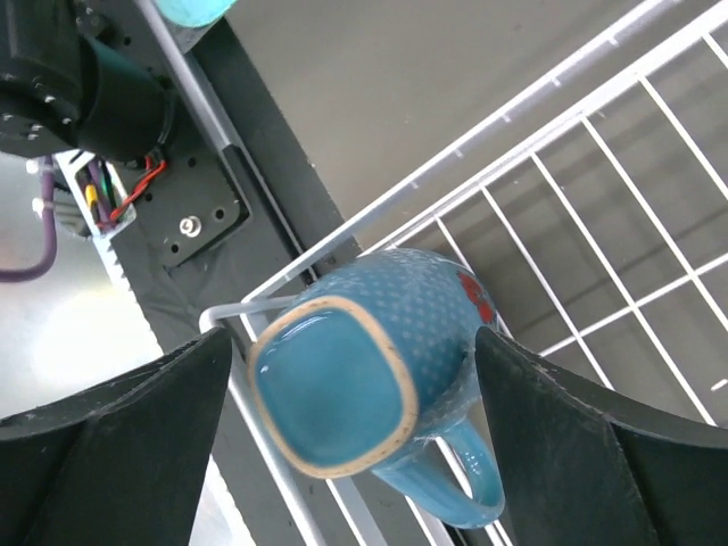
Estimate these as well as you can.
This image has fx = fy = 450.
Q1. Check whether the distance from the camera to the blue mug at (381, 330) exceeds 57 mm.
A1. Yes

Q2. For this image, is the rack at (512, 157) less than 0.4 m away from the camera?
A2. Yes

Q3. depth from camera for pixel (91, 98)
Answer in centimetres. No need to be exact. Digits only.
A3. 23

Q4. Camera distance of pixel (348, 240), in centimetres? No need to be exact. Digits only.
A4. 27

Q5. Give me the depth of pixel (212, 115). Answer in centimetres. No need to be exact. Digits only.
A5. 29

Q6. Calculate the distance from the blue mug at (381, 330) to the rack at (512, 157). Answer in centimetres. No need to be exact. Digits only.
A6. 12

